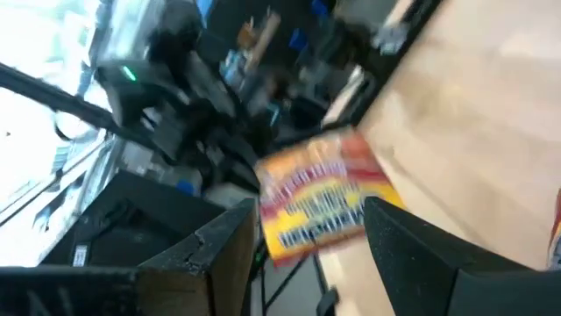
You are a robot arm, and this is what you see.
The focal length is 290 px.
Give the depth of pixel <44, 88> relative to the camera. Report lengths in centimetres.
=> 51.7
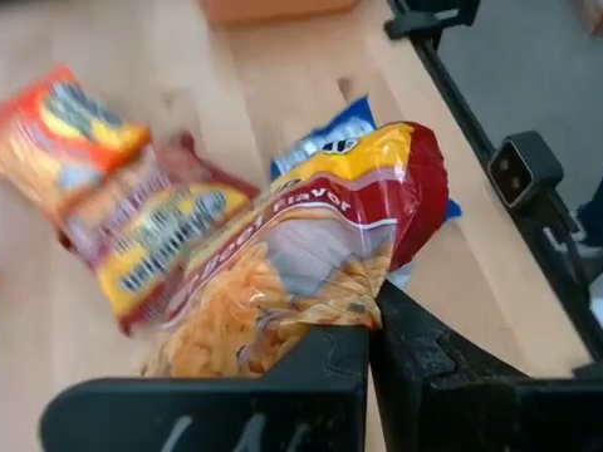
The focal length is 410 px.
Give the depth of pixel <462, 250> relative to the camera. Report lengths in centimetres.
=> 30.9
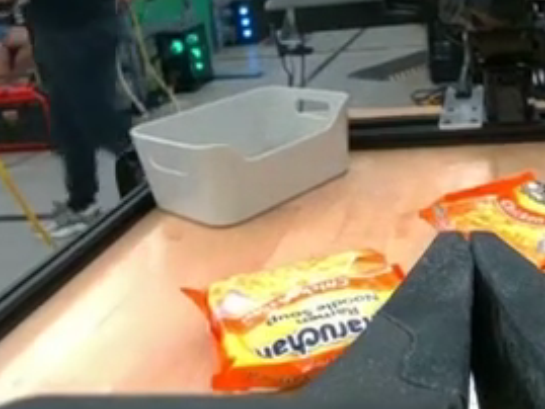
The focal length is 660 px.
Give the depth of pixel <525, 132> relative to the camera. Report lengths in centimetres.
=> 69.0
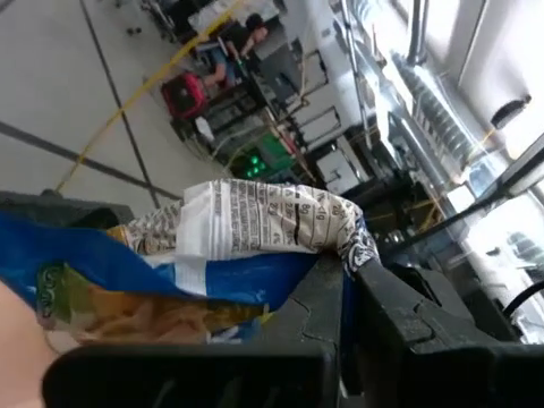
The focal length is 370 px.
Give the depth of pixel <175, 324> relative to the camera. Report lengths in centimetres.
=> 11.9
